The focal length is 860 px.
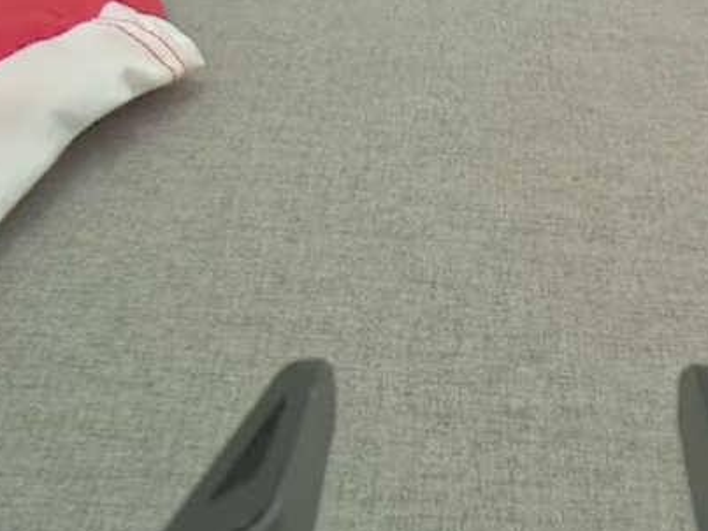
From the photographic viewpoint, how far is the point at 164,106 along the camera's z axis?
0.868 ft

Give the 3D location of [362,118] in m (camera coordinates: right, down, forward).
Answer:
(0.004, -0.043, 0.258)

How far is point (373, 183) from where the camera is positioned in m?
0.233

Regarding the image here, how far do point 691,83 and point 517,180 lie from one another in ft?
0.280

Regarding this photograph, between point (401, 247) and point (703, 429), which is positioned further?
point (401, 247)

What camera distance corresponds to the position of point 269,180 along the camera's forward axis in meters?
0.235

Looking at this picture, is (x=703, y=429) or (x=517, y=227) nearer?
(x=703, y=429)

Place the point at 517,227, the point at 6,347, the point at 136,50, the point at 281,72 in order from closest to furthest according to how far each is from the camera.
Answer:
the point at 6,347 → the point at 517,227 → the point at 136,50 → the point at 281,72

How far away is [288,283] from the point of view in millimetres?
204

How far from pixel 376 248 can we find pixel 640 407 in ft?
0.247

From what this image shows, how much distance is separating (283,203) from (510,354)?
7.5 cm

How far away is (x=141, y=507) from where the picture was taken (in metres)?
0.162

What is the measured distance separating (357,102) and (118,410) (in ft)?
0.414

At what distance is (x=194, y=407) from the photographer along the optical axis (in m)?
0.178

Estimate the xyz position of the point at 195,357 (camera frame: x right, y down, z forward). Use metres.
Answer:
(-0.033, 0.020, 0.188)

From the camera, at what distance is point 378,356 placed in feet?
0.611

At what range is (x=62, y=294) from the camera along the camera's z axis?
204 millimetres

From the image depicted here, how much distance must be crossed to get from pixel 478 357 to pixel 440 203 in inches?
2.14

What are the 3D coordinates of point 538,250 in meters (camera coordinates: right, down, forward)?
(0.046, -0.004, 0.210)

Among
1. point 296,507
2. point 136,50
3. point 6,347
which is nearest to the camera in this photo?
point 296,507

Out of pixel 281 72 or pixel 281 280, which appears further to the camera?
pixel 281 72

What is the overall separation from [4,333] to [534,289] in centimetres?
11.9

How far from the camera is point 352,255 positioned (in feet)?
0.691
